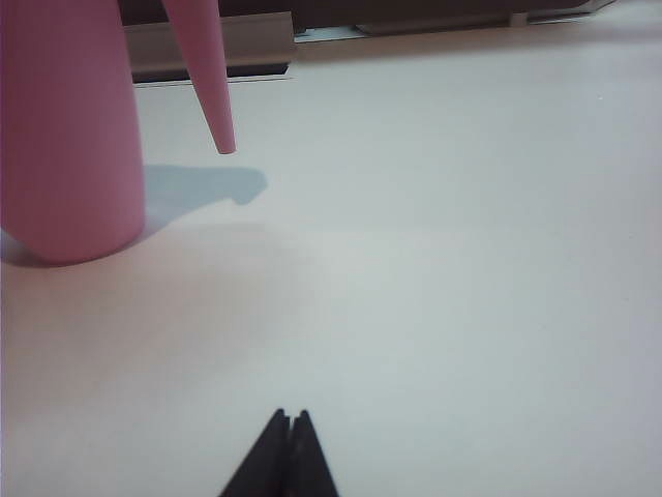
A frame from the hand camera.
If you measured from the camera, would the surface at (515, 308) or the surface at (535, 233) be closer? The surface at (515, 308)
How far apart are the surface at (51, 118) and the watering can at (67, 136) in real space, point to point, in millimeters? Approximately 14 millimeters
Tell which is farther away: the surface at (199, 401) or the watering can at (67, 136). The watering can at (67, 136)
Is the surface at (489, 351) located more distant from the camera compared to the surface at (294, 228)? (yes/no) No
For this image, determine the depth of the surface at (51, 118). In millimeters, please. Approximately 266 millimeters
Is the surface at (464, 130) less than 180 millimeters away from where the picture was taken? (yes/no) No
